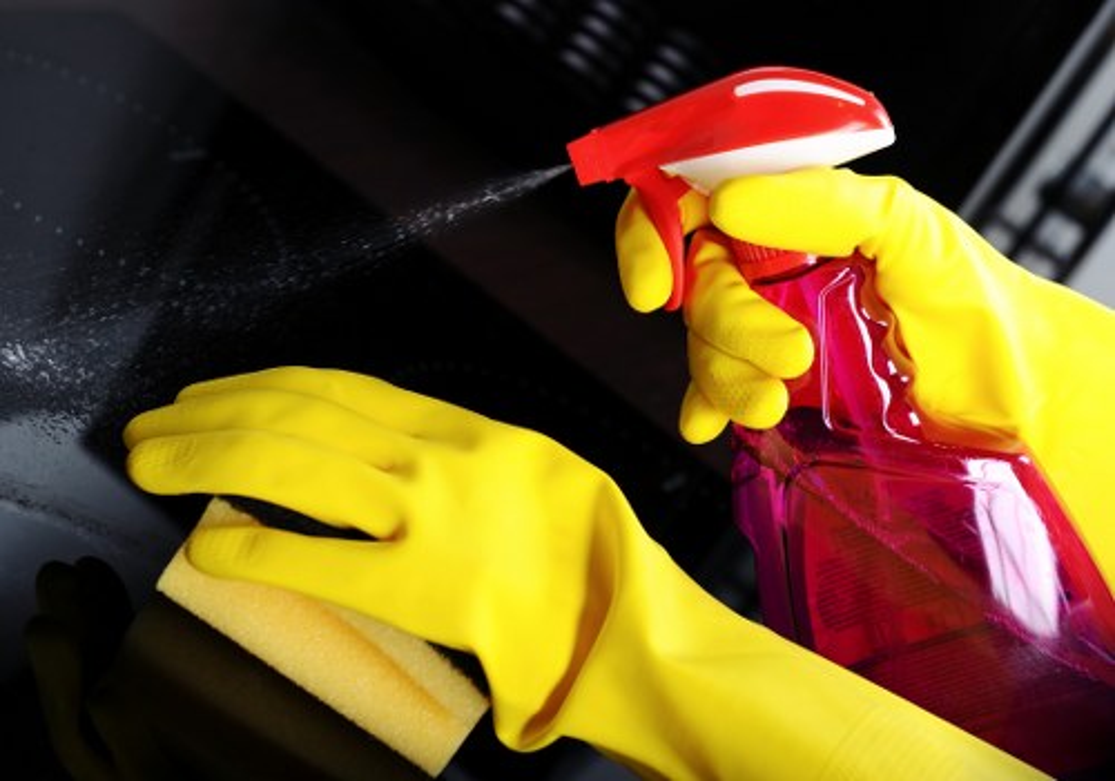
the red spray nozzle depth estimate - 0.64 m
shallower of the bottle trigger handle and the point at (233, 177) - the bottle trigger handle
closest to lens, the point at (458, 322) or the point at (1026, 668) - the point at (1026, 668)
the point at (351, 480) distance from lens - 0.63 m
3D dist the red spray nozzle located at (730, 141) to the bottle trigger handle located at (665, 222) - 0.05 m
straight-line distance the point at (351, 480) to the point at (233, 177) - 0.31 m
